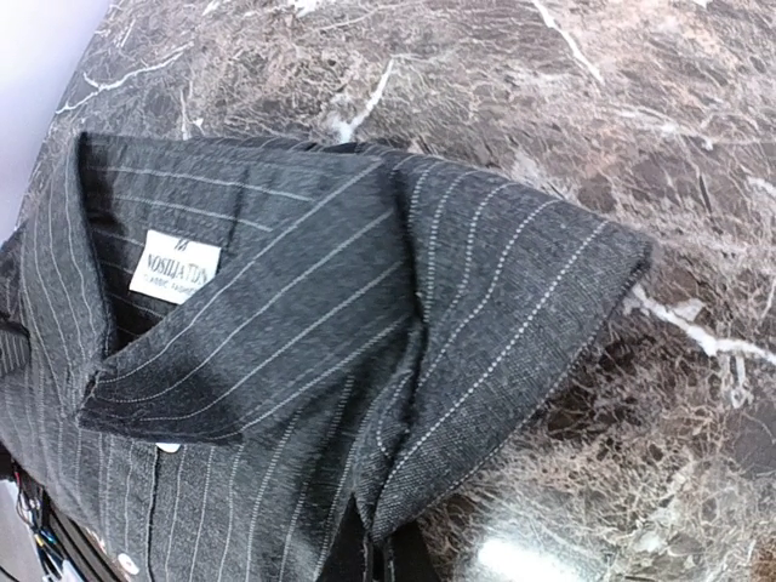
I need the approach-axis distance from the fingertips to the cloth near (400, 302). Use m. Roughly is fine.
=> 0.05
is it lined up with the cloth within 0.016 m or not
Yes or no?
=> No.
